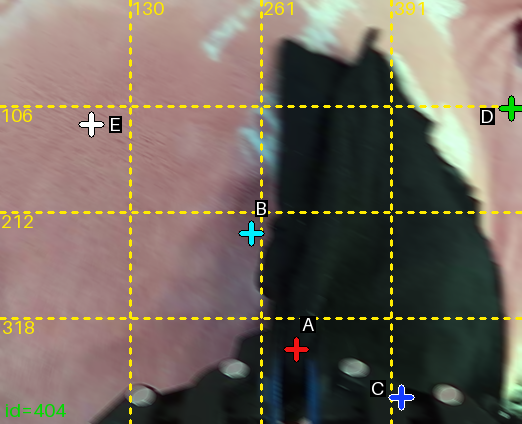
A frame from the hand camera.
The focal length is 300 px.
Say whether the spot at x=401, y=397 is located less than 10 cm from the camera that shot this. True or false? true
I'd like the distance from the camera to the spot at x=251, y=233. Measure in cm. 15.4
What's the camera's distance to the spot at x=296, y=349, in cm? 8.8
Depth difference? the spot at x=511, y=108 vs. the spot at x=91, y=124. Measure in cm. 43.8
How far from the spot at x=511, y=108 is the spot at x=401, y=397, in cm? 85.5
